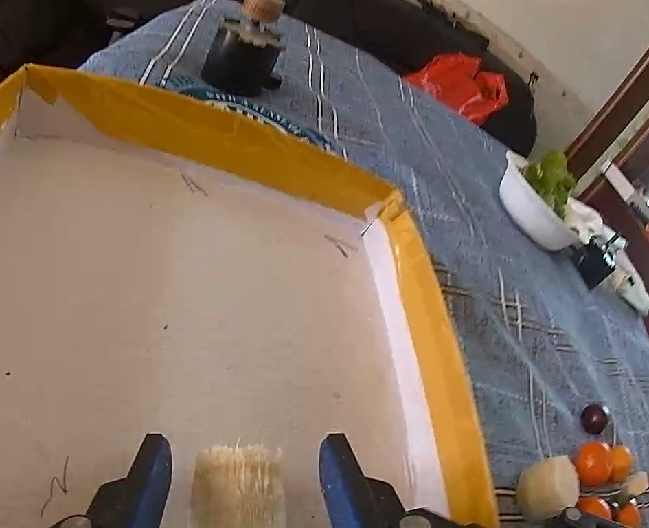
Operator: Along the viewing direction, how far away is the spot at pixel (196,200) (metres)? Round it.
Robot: 0.22 m or so.
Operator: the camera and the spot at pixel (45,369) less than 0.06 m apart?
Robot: no
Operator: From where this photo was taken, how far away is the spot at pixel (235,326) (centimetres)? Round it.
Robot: 18 cm, roughly.
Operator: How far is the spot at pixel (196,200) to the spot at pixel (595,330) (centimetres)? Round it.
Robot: They're about 47 cm apart.
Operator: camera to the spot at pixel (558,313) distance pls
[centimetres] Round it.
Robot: About 40 cm.
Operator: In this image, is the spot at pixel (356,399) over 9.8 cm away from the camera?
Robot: yes
